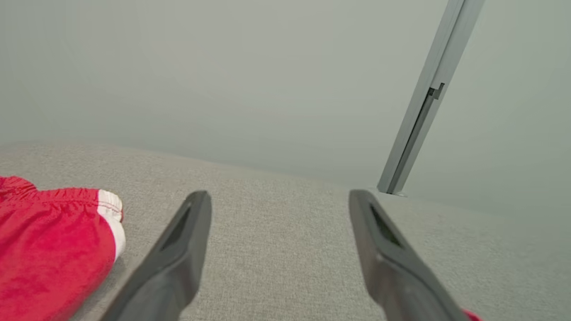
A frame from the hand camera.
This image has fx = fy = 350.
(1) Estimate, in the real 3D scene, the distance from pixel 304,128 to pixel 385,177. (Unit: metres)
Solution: 0.226 m
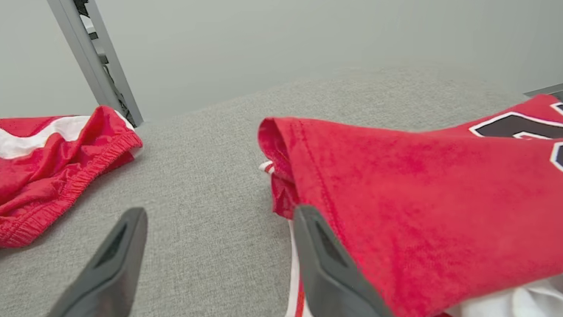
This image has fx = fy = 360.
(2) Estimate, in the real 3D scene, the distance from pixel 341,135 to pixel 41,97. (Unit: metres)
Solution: 0.617 m
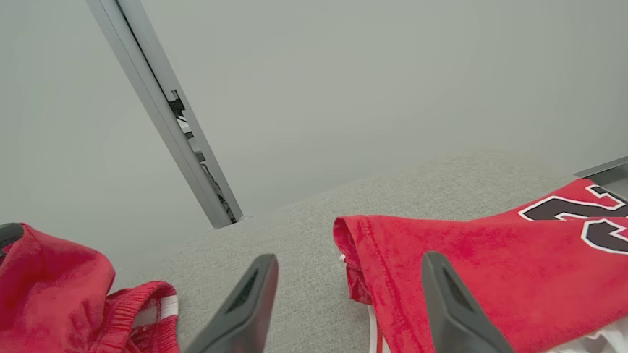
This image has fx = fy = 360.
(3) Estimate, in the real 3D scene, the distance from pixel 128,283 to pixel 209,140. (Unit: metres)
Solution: 0.368 m
